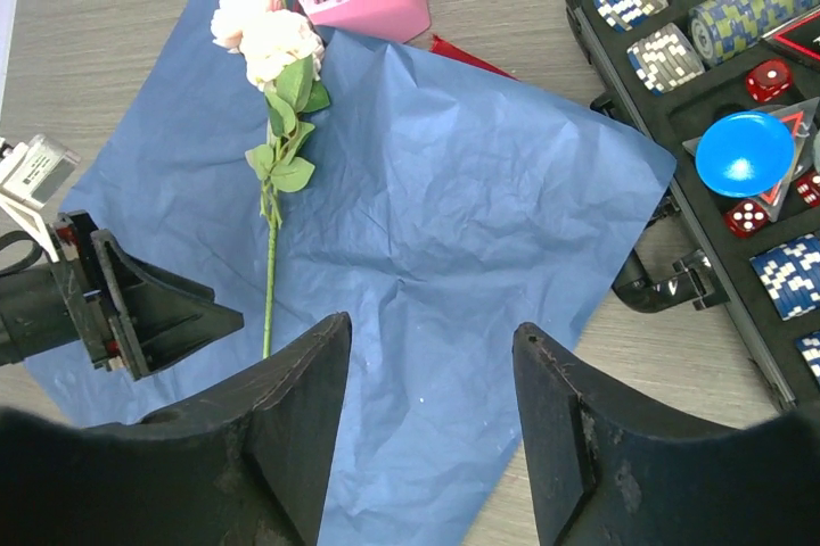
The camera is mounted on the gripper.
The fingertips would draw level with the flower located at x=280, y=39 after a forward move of 34cm.
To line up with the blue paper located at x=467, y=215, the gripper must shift right.
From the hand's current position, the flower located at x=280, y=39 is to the left.
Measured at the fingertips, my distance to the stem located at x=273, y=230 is 34cm.
